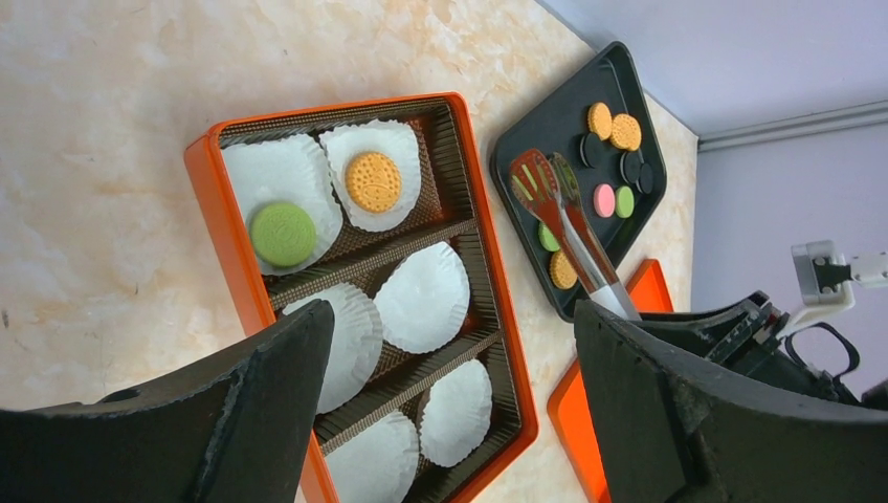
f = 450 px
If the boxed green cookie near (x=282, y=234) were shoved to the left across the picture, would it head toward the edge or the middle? The edge
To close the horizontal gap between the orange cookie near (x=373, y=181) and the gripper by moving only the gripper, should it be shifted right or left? Left
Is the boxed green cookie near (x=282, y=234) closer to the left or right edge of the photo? Left
